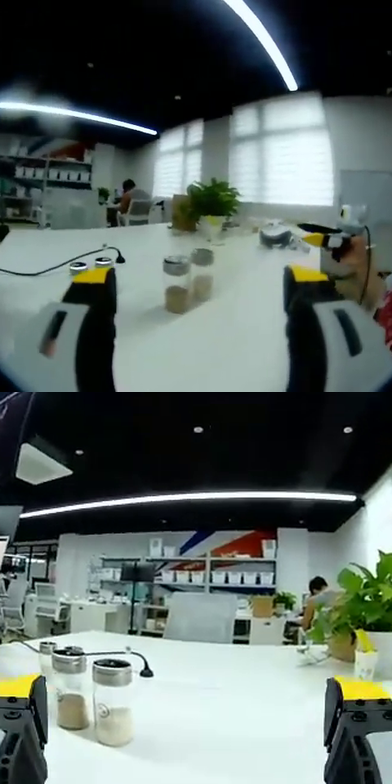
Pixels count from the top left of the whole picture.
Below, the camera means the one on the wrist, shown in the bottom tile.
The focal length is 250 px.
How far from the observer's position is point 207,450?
108.94 inches

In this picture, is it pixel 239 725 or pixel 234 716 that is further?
pixel 234 716

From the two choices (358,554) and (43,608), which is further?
(358,554)

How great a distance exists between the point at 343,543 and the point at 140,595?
4262 mm

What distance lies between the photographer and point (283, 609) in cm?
311.9

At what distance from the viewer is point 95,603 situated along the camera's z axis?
3742 mm

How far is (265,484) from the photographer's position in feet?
11.913

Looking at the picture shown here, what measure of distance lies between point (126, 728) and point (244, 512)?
5165 mm

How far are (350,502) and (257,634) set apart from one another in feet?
10.282

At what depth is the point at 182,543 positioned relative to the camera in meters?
5.678

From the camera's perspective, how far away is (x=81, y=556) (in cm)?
582.6

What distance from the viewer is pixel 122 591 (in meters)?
5.563

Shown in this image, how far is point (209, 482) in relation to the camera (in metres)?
3.653

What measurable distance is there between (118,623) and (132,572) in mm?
947

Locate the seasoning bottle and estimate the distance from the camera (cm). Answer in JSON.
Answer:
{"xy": [114, 703], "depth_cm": 30.1}

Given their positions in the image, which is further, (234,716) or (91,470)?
(91,470)

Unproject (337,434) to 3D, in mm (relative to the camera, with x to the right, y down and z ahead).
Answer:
(1617, -1673, 2121)

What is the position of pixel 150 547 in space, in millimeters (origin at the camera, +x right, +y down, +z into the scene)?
(-1044, -929, 5680)
